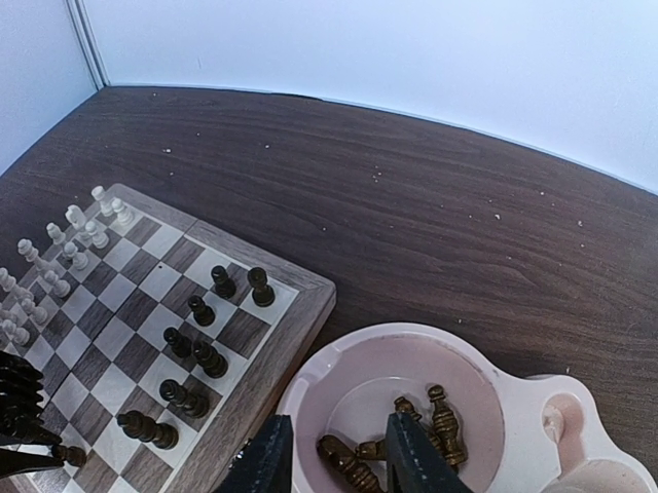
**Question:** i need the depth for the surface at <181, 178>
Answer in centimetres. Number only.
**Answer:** 38.2

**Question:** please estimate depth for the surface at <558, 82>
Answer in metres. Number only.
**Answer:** 0.367

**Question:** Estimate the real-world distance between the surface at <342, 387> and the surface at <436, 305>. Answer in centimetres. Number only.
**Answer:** 10.7

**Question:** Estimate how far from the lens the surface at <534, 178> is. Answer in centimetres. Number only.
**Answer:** 38.4

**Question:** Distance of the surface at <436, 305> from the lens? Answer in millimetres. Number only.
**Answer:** 277

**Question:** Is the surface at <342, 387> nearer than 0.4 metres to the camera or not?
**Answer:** yes

